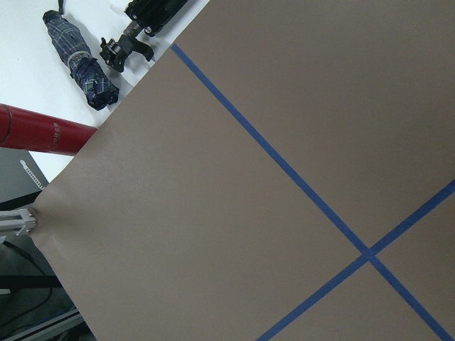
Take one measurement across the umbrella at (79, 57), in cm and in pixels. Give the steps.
True span ≈ 5.0 cm
Endpoints: (67, 66), (89, 51)
Span in pixels = √((89 - 67)² + (66 - 51)²) = 27 px
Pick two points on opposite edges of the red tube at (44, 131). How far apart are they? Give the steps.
True span ≈ 6.0 cm
Endpoints: (40, 152), (48, 115)
Span in pixels = √((48 - 40)² + (152 - 115)²) = 38 px
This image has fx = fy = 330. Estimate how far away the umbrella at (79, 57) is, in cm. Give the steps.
Depth = focal length × true span / span in pixels = 330 × 5.0 / 27 = 61.1 cm
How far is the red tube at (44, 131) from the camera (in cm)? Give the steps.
Depth = focal length × true span / span in pixels = 330 × 6.0 / 38 = 52.1 cm
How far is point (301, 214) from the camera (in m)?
0.423
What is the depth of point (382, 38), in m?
0.402
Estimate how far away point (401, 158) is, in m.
0.389
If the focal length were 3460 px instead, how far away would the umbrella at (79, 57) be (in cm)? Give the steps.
Depth = focal length × true span / span in pixels = 3460 × 5.0 / 27 = 640.7 cm
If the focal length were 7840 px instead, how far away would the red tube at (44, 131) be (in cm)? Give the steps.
Depth = focal length × true span / span in pixels = 7840 × 6.0 / 38 = 1237.9 cm
